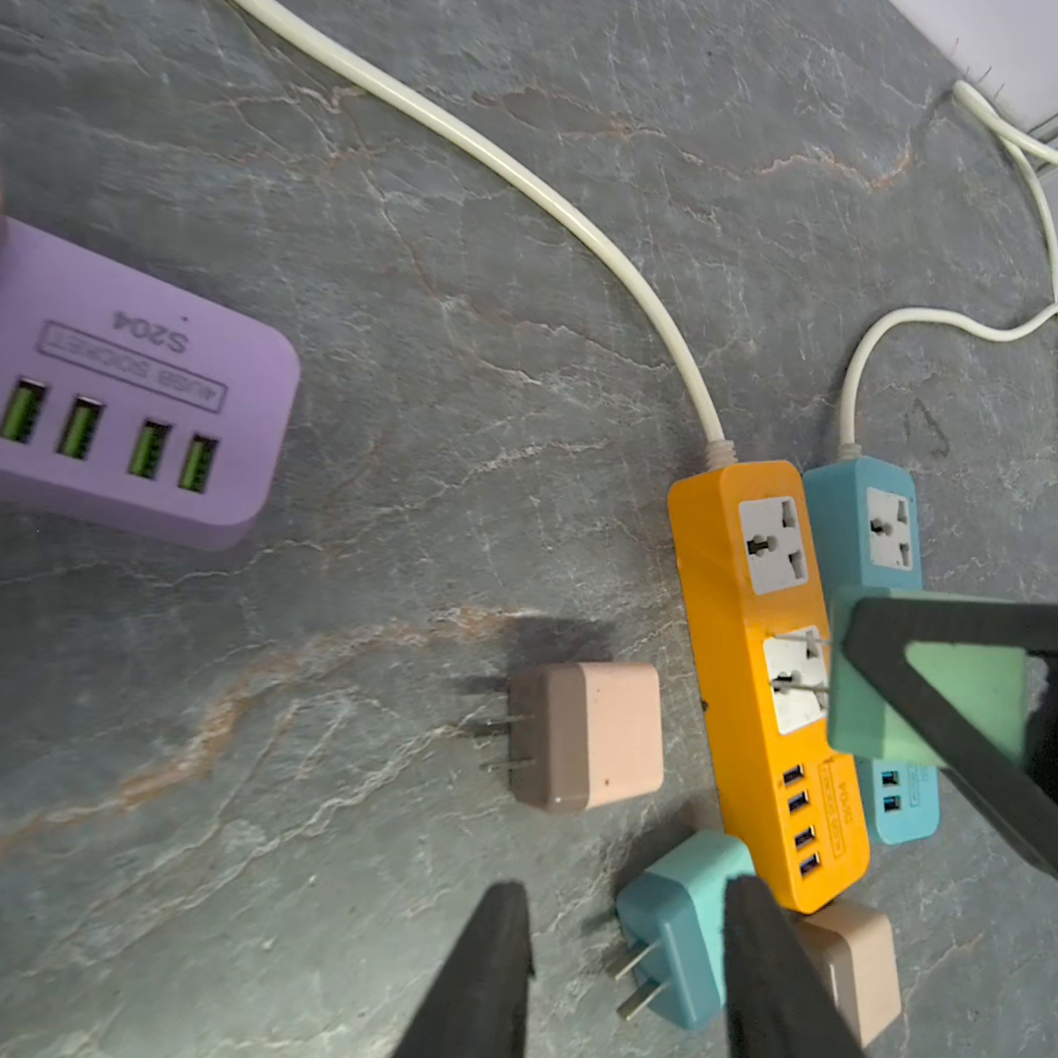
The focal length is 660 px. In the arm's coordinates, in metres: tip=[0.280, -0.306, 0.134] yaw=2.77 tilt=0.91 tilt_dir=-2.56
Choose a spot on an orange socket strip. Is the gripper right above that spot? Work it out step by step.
Orange socket strip: pixel (767, 667)
Spot straight below the gripper: (354, 820)
Offset right in the picture ~ 0.136 m
Offset up in the picture ~ 0.042 m
Picture right, in the arm's axes = (cos(yaw), sin(yaw)) = (cos(2.77), sin(2.77)) = (-0.932, 0.363)
Picture up, in the arm's axes = (-sin(yaw), cos(yaw)) = (-0.363, -0.932)
Move = offset right * picture right + offset up * picture up = 0.136 * (-0.932, 0.363) + 0.042 * (-0.363, -0.932) = (-0.142, 0.010) m
Goal = tip + move = (0.280, -0.306) + (-0.142, 0.010) = (0.138, -0.296) m
Length of the move = sqrt((-0.142)**2 + 0.010**2) = 0.142 m
Lined up (within 0.02 m)? 0.142 >= 0.02, so no
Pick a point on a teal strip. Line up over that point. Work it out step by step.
Teal strip: pixel (883, 534)
Spot straight below the gripper: (354, 820)
Offset right in the picture ~ 0.217 m
Offset up in the picture ~ 0.101 m
Picture right, in the arm's axes = (cos(yaw), sin(yaw)) = (cos(2.77), sin(2.77)) = (-0.932, 0.363)
Picture up, in the arm's axes = (-sin(yaw), cos(yaw)) = (-0.363, -0.932)
Move = offset right * picture right + offset up * picture up = 0.217 * (-0.932, 0.363) + 0.101 * (-0.363, -0.932) = (-0.239, -0.015) m
Goal = tip + move = (0.280, -0.306) + (-0.239, -0.015) = (0.041, -0.321) m
Length of the move = sqrt((-0.239)**2 + (-0.015)**2) = 0.239 m
Lined up before moving (within 0.02 m)? 0.239 >= 0.02, so no
